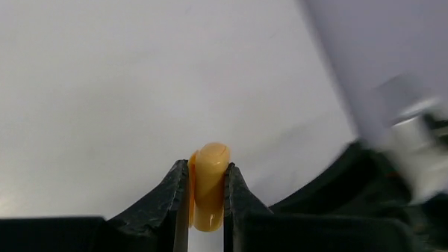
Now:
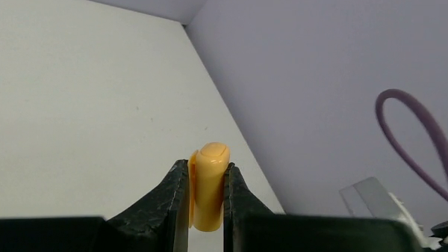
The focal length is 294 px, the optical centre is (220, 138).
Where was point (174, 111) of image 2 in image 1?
[235, 13]
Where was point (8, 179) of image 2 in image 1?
[44, 103]
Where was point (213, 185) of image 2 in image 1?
moved
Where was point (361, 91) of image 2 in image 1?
out of view
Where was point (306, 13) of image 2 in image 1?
out of view
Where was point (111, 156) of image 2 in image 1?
[159, 74]
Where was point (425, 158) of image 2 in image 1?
out of view
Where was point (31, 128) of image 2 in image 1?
[64, 40]
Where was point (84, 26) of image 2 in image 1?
out of view
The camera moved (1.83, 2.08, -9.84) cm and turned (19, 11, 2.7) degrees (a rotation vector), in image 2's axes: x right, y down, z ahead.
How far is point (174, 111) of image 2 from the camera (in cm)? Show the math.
Same point in image 1: (235, 13)
Lens distortion: small
Without the rotation = (235, 13) rotated by (-19, -11, -2.7) degrees = (176, 118)
Disparity in y = 118 - 111 = 7 px, too small to triangulate
Estimated depth ~ 66.3 cm
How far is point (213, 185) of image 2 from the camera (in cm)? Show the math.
Same point in image 1: it moved, so can't triangulate
Estimated depth ~ 13.5 cm
